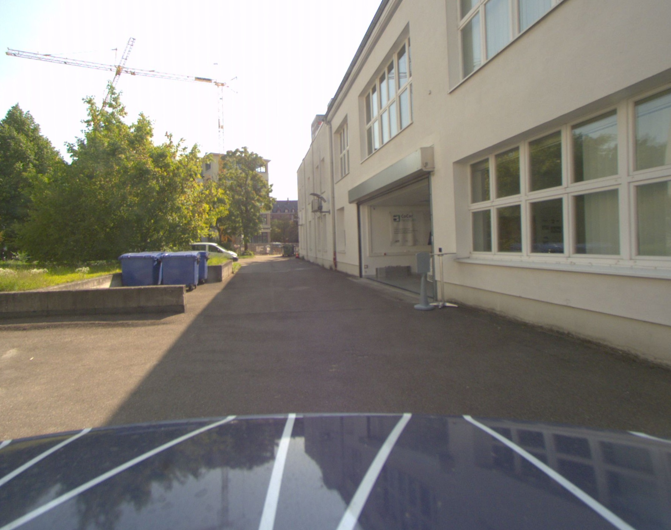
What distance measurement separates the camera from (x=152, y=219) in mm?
15782

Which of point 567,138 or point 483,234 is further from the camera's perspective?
point 483,234

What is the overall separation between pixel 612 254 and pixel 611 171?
3.72 feet

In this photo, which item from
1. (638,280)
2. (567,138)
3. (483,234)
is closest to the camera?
(638,280)

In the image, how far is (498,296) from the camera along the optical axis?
654 centimetres

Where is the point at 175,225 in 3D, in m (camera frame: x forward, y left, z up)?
(15.31, 7.69, 1.86)

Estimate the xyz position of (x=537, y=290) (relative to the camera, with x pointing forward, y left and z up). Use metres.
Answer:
(5.62, -2.99, -0.36)

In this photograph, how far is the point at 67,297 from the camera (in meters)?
6.45

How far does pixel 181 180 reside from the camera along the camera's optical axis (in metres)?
17.1

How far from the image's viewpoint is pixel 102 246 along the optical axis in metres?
14.1

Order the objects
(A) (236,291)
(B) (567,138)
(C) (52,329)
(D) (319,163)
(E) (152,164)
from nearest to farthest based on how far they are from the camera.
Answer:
(B) (567,138) < (C) (52,329) < (A) (236,291) < (E) (152,164) < (D) (319,163)

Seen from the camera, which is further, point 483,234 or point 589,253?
point 483,234

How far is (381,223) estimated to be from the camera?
1488cm

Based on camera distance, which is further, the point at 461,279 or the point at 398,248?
the point at 398,248

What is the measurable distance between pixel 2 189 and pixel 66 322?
25.7 meters

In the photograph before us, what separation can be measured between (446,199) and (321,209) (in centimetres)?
1177

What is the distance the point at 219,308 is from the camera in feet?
28.5

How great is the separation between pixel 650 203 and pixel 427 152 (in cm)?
463

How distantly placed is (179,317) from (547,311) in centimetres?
644

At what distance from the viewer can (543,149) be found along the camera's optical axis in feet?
20.1

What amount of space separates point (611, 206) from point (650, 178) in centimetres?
58

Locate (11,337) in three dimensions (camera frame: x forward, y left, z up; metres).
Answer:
(5.59, 5.92, -1.34)

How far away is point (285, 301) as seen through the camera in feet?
33.0
